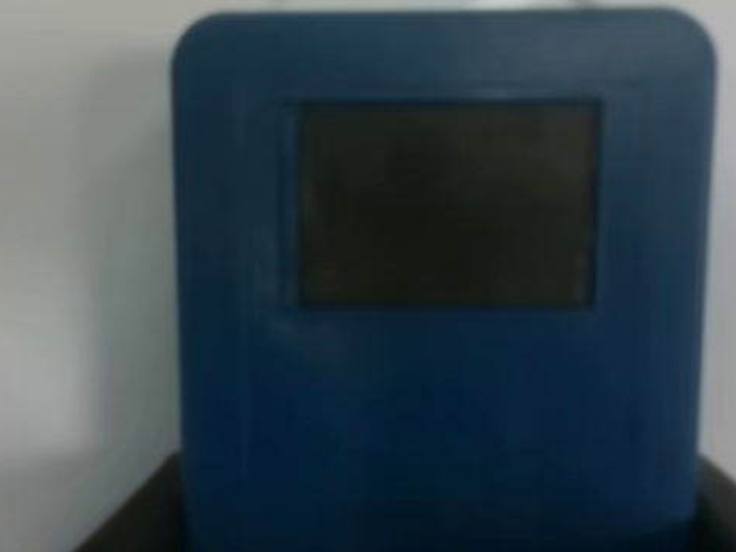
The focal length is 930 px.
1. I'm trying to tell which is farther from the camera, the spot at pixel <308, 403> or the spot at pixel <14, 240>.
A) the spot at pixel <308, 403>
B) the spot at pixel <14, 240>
B) the spot at pixel <14, 240>
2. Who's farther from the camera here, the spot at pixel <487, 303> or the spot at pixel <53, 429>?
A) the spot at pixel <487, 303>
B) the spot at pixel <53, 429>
B) the spot at pixel <53, 429>
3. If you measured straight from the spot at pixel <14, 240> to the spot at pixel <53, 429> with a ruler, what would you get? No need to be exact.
1 in
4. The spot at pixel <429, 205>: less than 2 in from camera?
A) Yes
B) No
B) No
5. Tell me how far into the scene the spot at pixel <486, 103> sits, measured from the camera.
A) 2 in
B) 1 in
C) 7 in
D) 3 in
D) 3 in
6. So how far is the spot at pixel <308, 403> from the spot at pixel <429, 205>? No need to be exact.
1 in
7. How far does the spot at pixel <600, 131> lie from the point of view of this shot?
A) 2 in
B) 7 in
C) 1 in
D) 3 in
D) 3 in
